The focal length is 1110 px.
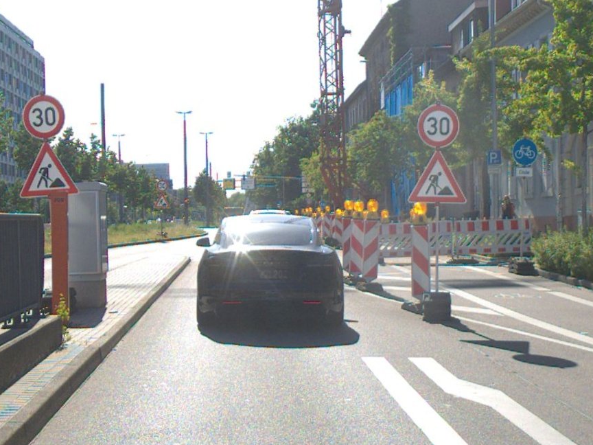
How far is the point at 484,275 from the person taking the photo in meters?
24.2

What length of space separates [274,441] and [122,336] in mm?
5781

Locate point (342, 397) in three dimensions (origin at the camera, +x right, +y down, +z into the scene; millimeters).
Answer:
(380, 1397, 9320)

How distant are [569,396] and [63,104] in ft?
28.4

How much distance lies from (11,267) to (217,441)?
331cm

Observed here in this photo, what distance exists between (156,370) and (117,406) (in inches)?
76.8

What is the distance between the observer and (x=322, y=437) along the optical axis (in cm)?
763

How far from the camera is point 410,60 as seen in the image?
2507 inches

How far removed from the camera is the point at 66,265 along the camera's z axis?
13.8 m

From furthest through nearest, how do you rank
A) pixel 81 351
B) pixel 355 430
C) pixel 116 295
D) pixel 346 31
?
pixel 346 31 → pixel 116 295 → pixel 81 351 → pixel 355 430

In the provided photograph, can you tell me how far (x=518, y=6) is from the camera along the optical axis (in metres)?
42.3

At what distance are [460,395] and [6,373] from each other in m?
3.78

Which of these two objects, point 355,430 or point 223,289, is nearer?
point 355,430

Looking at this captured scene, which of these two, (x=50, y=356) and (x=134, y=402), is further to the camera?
(x=50, y=356)

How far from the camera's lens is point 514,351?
12.4 m

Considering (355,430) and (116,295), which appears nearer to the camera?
(355,430)

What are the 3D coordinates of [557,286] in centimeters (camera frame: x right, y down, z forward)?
(497, 116, 2124)

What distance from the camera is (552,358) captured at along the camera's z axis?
1187cm

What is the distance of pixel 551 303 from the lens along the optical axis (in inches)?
699

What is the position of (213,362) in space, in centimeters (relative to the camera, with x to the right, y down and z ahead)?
(-86, 136, 1129)

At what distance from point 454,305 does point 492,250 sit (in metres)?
13.3

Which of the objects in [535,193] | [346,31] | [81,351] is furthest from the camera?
[346,31]

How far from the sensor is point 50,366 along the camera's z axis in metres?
9.80
